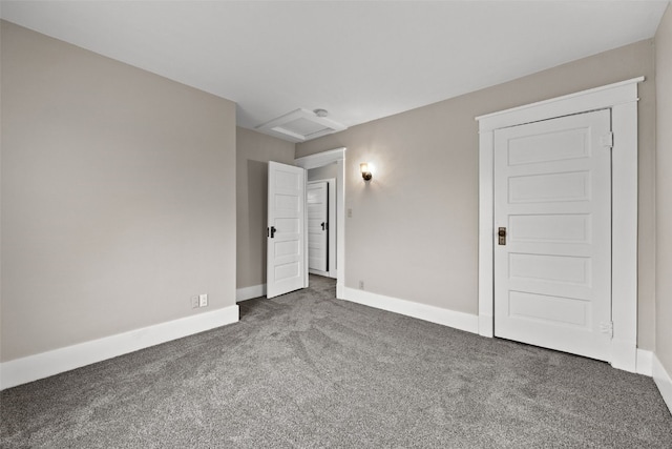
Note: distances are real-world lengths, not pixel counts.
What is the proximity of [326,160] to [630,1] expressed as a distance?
3.38m

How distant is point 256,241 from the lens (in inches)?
172

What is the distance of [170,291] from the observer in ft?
9.21

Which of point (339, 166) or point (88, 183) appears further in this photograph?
point (339, 166)

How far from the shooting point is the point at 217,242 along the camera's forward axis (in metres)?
3.20

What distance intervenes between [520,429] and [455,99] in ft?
9.84

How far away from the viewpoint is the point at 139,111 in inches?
103

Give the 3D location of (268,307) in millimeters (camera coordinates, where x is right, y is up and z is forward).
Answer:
(-898, -1099, 3785)

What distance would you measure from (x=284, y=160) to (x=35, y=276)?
3326 mm

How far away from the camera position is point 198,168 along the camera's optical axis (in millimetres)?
3020

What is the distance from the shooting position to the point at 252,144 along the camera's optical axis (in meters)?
4.30

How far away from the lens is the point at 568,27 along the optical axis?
6.77 ft

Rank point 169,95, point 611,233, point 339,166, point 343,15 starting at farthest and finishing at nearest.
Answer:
point 339,166 → point 169,95 → point 611,233 → point 343,15

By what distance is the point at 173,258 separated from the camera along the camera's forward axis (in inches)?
111

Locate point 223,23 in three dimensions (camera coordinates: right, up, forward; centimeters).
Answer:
(-80, 142, 203)

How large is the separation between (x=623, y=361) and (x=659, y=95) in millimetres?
1988

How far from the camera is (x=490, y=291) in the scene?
114 inches

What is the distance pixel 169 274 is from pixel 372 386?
2.15m

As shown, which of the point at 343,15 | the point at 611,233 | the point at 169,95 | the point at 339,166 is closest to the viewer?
the point at 343,15

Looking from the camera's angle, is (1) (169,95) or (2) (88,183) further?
(1) (169,95)

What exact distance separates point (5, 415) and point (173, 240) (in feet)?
5.05

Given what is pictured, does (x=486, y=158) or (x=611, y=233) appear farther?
(x=486, y=158)

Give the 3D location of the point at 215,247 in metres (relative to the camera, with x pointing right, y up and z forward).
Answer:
(-1.34, -0.26, 3.18)
